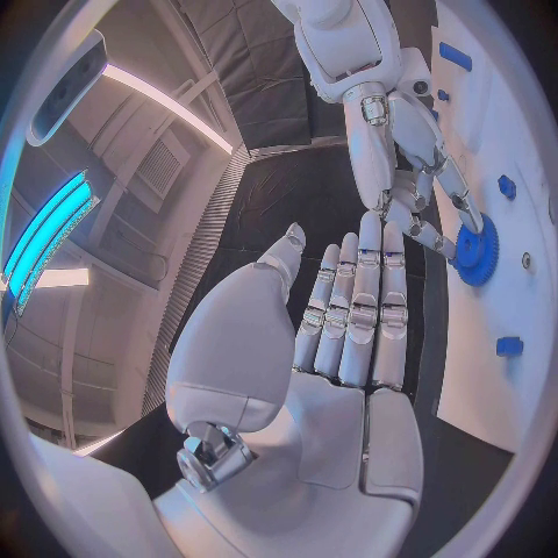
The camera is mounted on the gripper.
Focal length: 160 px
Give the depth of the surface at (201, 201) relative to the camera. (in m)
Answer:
Roughly 1.61m
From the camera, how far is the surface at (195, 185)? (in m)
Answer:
Roughly 1.62m
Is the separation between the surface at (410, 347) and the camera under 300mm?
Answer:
No
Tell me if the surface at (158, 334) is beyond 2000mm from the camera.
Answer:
No
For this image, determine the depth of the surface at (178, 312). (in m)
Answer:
Roughly 1.14m
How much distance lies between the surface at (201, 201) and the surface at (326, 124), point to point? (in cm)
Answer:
Roughly 144cm
